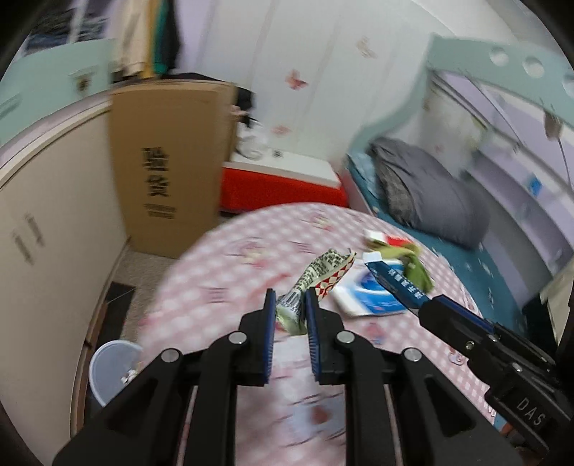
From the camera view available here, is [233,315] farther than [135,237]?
No

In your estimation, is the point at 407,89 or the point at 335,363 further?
the point at 407,89

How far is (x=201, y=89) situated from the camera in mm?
530

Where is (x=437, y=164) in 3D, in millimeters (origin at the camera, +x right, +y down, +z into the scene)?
(1087, -552, 1280)

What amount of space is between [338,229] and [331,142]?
47.99 inches

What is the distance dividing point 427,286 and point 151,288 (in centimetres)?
106.5

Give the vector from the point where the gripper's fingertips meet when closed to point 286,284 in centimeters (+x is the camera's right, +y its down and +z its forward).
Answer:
(-0.3, 1.9, 13.4)

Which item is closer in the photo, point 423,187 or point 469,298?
point 469,298

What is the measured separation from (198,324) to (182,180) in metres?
0.713

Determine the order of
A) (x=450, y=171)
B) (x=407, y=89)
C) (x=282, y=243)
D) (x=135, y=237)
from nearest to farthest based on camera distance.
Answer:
(x=282, y=243) → (x=135, y=237) → (x=407, y=89) → (x=450, y=171)

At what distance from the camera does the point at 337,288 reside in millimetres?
265

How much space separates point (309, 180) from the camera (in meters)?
1.241

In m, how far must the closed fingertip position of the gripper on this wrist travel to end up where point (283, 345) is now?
0.105

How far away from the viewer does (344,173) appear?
147.1 centimetres

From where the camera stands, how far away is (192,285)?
22.6 centimetres

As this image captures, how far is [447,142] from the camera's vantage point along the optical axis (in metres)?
1.318

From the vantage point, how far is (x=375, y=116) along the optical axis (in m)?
1.245

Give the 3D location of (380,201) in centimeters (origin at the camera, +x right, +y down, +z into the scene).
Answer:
(50.3, -21.0, 113.0)

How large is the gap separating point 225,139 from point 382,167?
87.3 centimetres

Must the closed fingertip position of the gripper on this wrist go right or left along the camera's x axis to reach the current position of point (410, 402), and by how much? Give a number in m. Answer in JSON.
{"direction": "right", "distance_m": 0.036}

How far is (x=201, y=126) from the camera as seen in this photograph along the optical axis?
61.8 centimetres

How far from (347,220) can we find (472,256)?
1.297 m

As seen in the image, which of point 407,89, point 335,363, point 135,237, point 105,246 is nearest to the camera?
point 335,363

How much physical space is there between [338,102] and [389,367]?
148.0 centimetres

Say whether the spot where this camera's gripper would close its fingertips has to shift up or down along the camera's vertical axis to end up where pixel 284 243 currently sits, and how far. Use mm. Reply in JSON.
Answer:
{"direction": "up", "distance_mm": 29}

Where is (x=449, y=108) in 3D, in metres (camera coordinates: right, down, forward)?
(1.226, -1.000, 1.119)

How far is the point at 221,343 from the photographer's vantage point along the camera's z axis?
7.0cm
